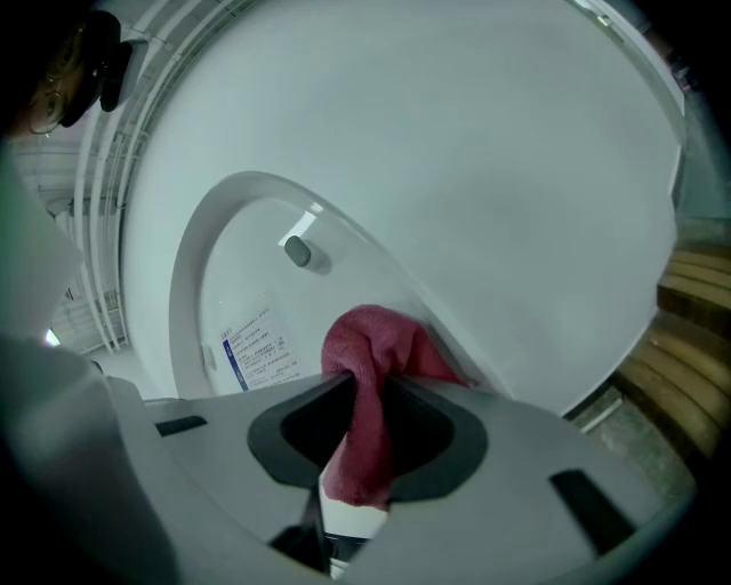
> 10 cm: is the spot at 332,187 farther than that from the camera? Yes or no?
yes
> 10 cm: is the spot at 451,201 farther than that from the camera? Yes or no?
yes
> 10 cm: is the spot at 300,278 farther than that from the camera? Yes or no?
yes
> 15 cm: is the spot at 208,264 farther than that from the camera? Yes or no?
yes
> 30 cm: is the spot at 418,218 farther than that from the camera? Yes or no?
no
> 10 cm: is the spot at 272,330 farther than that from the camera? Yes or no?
yes
